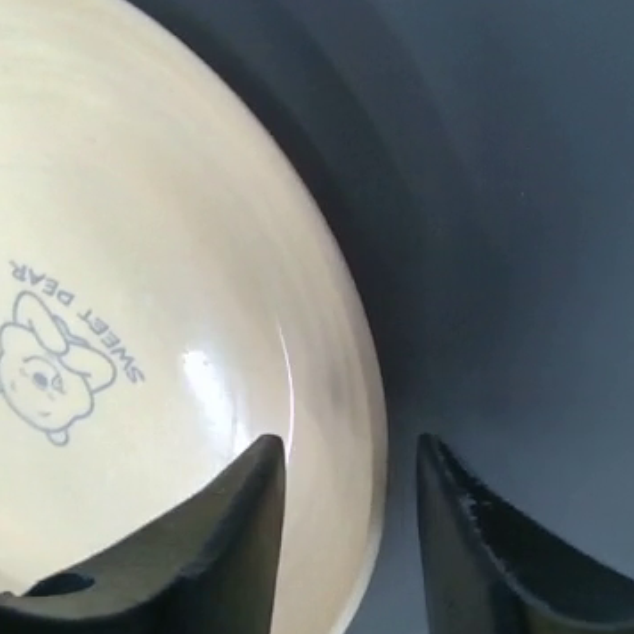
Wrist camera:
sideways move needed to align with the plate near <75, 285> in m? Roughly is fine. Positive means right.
-0.07

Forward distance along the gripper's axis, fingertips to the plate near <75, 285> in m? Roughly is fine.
0.04

